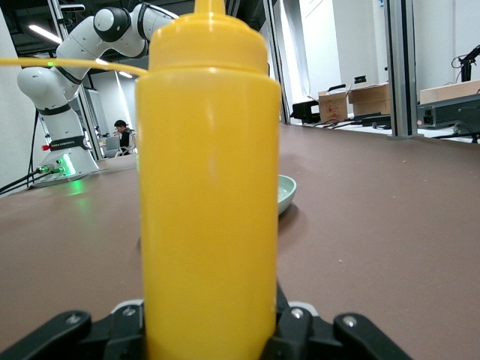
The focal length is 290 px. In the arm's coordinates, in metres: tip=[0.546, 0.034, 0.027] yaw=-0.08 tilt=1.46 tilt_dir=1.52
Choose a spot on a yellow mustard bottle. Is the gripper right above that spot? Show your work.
Yellow mustard bottle: pixel (208, 97)
Where the gripper would land: (233, 333)
Error right in the picture ≈ 0.020 m, after correcting for the viewing angle (in raw pixels, the point is left of the landing spot)
Error up in the picture ≈ -0.064 m, after correcting for the viewing angle (in raw pixels, the point is above the landing spot)
Picture right, in the arm's axes = (cos(yaw), sin(yaw)) = (cos(-0.08), sin(-0.08)) = (0.997, -0.080)
Picture up, in the arm's axes = (-sin(yaw), cos(yaw)) = (0.080, 0.997)
Move = error right × picture right + error up × picture up = 0.020 × (0.997, -0.080) + (-0.064) × (0.080, 0.997) = (0.015, -0.065) m
New position = tip + move = (0.546, 0.034) + (0.015, -0.065) = (0.561, -0.031) m
Length of the move = √(0.015² + (-0.065)²) = 0.067 m
Lined up (within 0.02 m)? 0.067 ≥ 0.02, so no
